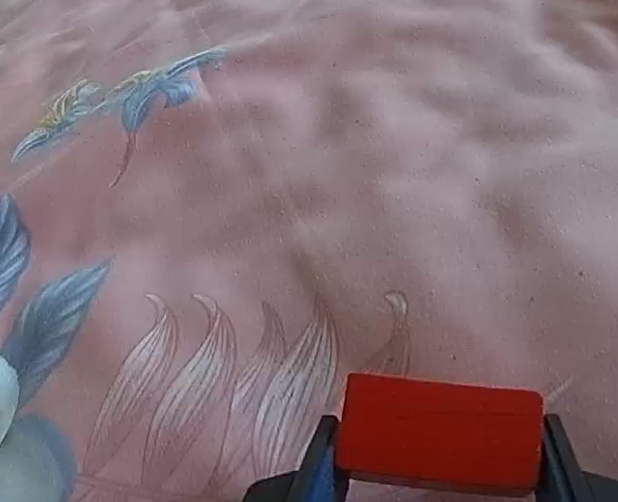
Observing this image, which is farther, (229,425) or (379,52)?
(379,52)

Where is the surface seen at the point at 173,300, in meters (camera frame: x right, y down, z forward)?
(-0.047, 0.016, 0.195)

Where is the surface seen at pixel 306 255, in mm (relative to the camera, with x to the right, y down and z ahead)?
(-1, 1, 190)

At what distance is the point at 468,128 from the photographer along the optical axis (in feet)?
0.681

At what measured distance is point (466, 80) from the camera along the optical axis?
0.746 feet

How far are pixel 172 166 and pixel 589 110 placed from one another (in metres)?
0.173

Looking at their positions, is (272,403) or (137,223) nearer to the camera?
(272,403)

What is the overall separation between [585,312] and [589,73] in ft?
0.400

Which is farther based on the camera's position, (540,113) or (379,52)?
(379,52)

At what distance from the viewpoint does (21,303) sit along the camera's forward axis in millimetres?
223

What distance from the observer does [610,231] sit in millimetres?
156

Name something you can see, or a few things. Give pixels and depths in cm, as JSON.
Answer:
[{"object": "bed", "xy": [439, 118], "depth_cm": 21.6}, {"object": "red block", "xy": [441, 435], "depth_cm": 10.2}]

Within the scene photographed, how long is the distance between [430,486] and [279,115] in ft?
0.593

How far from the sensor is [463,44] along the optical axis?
243 millimetres

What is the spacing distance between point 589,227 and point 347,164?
0.303 feet

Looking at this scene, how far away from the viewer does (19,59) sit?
41.1 centimetres

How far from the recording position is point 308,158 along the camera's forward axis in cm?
22.3

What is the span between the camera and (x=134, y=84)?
0.292 m
